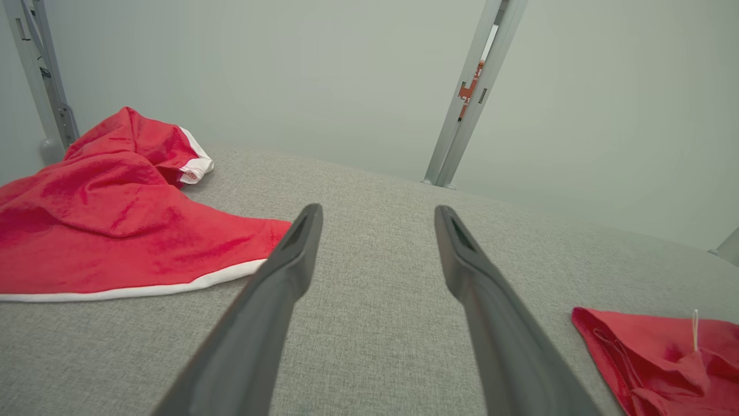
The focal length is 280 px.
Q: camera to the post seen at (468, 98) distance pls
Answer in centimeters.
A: 67.5 cm
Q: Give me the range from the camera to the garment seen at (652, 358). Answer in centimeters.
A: 20.0 cm
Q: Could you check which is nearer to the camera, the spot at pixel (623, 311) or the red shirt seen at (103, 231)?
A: The red shirt seen at (103, 231)
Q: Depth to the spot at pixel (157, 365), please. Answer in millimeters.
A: 165 mm
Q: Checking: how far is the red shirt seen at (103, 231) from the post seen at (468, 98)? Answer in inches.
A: 27.4 in
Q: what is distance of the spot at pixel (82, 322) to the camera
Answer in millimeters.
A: 175 mm
